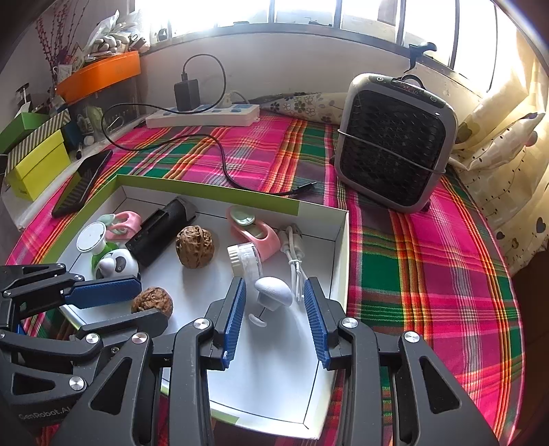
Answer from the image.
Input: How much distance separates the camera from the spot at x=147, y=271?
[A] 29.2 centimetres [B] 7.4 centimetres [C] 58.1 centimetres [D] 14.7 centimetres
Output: [D] 14.7 centimetres
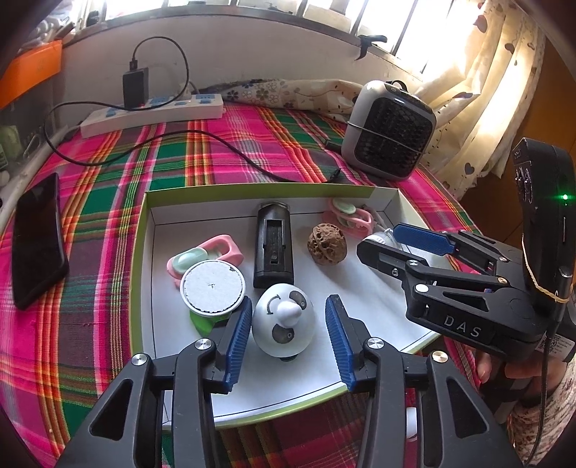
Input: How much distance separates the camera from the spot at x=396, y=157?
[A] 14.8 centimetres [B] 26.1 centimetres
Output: [B] 26.1 centimetres
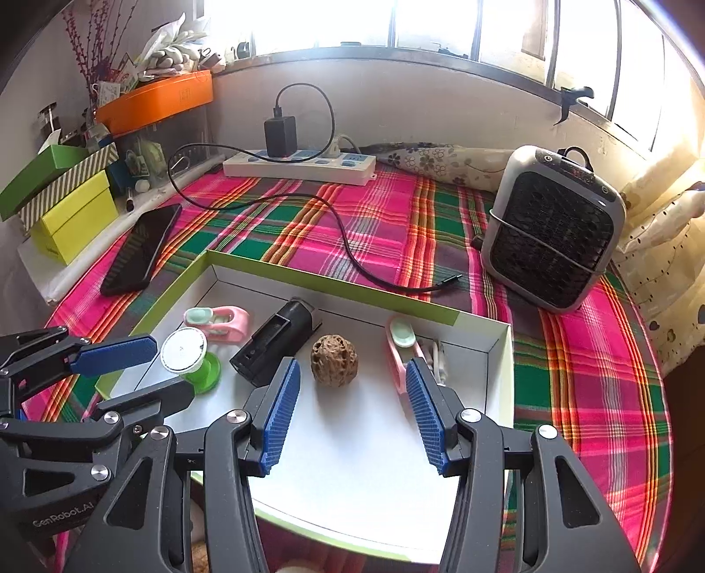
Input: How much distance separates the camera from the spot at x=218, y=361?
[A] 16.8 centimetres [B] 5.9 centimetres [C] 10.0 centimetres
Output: [A] 16.8 centimetres
